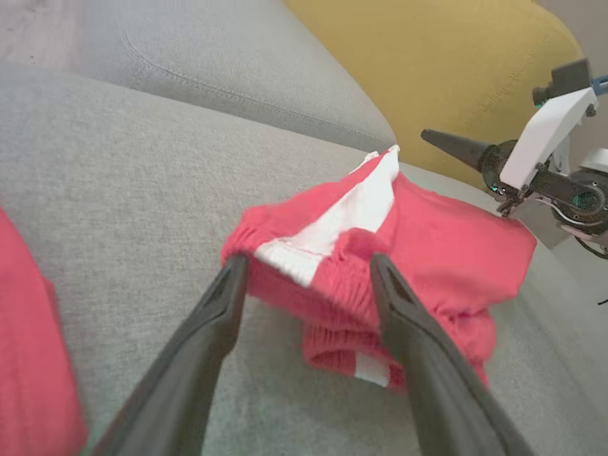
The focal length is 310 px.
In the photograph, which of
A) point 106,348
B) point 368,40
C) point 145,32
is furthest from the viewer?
point 368,40

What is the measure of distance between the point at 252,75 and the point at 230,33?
4.02 inches

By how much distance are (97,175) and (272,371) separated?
132mm

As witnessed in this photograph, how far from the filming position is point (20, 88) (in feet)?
0.600

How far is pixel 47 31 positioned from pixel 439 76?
111.0 cm

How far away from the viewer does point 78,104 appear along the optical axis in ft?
0.647

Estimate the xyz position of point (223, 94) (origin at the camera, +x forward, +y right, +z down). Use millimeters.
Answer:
(428, -109, -182)

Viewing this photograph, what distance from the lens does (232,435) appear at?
0.108m

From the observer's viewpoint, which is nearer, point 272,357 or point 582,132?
point 272,357

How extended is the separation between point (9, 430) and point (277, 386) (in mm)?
86

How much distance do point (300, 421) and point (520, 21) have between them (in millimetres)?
765

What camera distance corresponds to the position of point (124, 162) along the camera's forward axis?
0.177 metres

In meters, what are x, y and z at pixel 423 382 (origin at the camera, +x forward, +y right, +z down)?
(0.065, 0.026, 0.034)

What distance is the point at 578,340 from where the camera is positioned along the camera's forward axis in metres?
0.318

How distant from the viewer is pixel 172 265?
0.143m

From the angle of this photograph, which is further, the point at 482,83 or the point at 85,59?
the point at 482,83

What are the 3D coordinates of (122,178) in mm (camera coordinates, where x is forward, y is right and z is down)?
(166, -97, -27)

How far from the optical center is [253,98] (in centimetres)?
45.4

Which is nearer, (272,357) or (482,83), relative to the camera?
(272,357)

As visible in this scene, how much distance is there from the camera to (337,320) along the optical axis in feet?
0.377

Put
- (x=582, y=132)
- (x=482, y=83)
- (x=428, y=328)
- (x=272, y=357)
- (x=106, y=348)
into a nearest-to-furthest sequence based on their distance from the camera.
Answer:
(x=428, y=328) → (x=106, y=348) → (x=272, y=357) → (x=482, y=83) → (x=582, y=132)

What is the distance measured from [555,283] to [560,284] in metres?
0.023

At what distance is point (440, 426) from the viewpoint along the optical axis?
57mm
